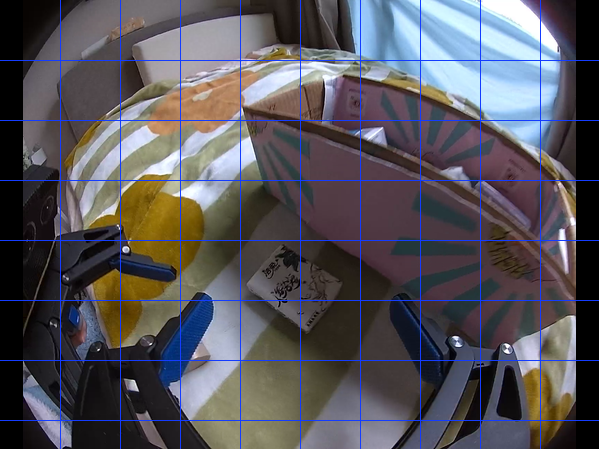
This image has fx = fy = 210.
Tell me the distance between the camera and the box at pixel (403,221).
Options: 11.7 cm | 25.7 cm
11.7 cm
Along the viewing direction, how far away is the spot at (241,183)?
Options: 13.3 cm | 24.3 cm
24.3 cm
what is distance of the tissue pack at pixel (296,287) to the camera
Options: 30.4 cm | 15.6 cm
15.6 cm
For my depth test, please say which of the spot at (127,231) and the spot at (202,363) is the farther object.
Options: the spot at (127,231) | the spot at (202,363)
the spot at (127,231)
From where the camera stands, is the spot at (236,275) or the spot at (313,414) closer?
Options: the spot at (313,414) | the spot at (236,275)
the spot at (313,414)
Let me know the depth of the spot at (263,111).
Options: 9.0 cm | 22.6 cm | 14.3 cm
14.3 cm
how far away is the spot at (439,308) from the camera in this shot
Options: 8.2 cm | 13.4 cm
13.4 cm
